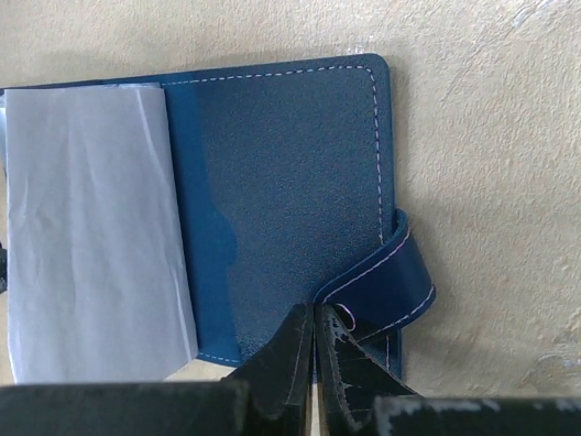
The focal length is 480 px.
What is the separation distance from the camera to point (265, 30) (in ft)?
0.458

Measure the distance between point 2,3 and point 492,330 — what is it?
20.3 cm

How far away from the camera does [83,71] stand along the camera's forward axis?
175 mm

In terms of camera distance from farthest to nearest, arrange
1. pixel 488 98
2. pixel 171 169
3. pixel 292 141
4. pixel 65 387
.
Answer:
pixel 171 169
pixel 292 141
pixel 488 98
pixel 65 387

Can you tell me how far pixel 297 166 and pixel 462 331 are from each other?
68 millimetres

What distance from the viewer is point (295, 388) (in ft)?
0.260

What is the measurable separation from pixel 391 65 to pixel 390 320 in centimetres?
6.9

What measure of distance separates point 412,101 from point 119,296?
101 millimetres

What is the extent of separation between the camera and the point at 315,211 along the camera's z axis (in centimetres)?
14.0

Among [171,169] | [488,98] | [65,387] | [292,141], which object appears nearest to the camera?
[65,387]

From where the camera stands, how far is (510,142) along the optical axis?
117mm

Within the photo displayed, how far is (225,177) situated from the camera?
15.1 centimetres

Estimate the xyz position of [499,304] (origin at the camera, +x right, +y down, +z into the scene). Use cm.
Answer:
(5.8, 2.4, 12.8)

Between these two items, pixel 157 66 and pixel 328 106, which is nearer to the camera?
pixel 328 106

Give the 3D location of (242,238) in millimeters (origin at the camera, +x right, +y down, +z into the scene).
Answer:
(-15, 7, 154)

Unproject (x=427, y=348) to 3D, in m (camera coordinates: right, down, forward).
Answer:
(0.042, 0.040, 0.142)

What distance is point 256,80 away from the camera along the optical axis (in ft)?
0.455

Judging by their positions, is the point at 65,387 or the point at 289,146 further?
the point at 289,146

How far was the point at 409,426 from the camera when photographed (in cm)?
3.1

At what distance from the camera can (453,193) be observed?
0.127m

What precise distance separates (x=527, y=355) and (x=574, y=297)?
0.84 inches

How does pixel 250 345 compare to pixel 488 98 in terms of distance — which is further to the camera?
pixel 250 345
